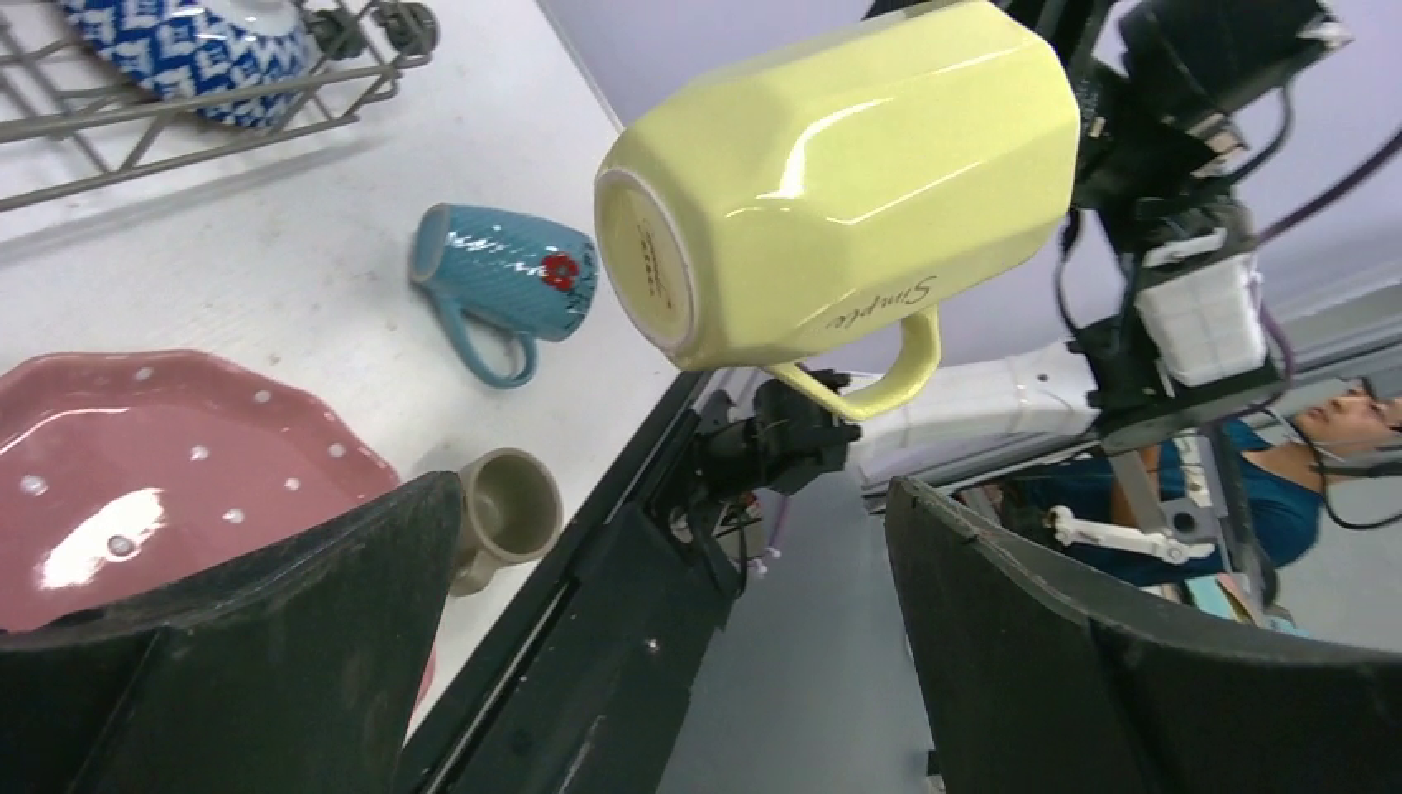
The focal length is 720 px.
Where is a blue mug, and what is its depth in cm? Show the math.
Position in the image: (503, 268)
Endpoints: (410, 275), (583, 318)
Size in pixels = √((583 - 410)² + (318 - 275)²) = 178 px
Actual size ≈ 11.2 cm
Distance from the camera = focal length × actual size / size in pixels = 720 × 11.2 / 178 = 45.3 cm
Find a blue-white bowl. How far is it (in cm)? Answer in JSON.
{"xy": [197, 48], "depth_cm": 34.6}
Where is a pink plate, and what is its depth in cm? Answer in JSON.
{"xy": [177, 462], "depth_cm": 28.6}
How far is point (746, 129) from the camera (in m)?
0.155
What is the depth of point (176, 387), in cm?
29.3
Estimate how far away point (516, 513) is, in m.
0.433
